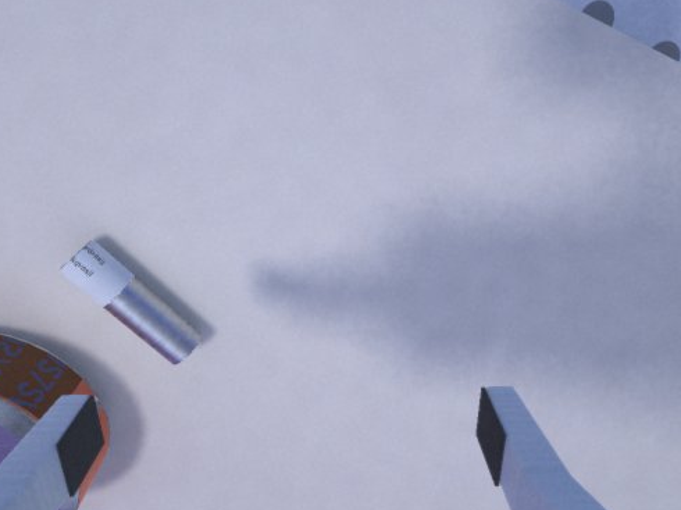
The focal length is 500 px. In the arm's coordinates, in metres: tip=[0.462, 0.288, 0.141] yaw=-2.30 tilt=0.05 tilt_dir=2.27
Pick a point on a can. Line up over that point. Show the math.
Can: at (10, 407)
Where the gripper would land: (307, 265)
Offset right in the picture ≈ -0.095 m
Offset up in the picture ≈ -0.034 m
Picture right, in the arm's axes = (cos(yaw), sin(yaw)) = (cos(-2.30), sin(-2.30)) = (-0.666, -0.746)
Picture up, in the arm's axes = (-sin(yaw), cos(yaw)) = (0.746, -0.666)
Move = offset right * picture right + offset up * picture up = -0.095 * (-0.666, -0.746) + (-0.034) * (0.746, -0.666) = (0.038, 0.094) m
Goal = tip + move = (0.462, 0.288) + (0.038, 0.094) = (0.500, 0.382) m
Length of the move = sqrt(0.038^2 + 0.094^2) = 0.101 m
Lined up to begin with (within 0.02 m)? 0.101 >= 0.02, so no
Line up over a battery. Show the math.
Battery: at (131, 302)
Where the gripper would land: (307, 265)
Offset right in the picture ≈ -0.058 m
Offset up in the picture ≈ -0.006 m
Picture right, in the arm's axes = (cos(yaw), sin(yaw)) = (cos(-2.30), sin(-2.30)) = (-0.666, -0.746)
Picture up, in the arm's axes = (-sin(yaw), cos(yaw)) = (0.746, -0.666)
Move = offset right * picture right + offset up * picture up = -0.058 * (-0.666, -0.746) + (-0.006) * (0.746, -0.666) = (0.034, 0.047) m
Goal = tip + move = (0.462, 0.288) + (0.034, 0.047) = (0.496, 0.335) m
Length of the move = sqrt(0.034^2 + 0.047^2) = 0.058 m
Lined up to begin with (within 0.02 m)? 0.058 >= 0.02, so no
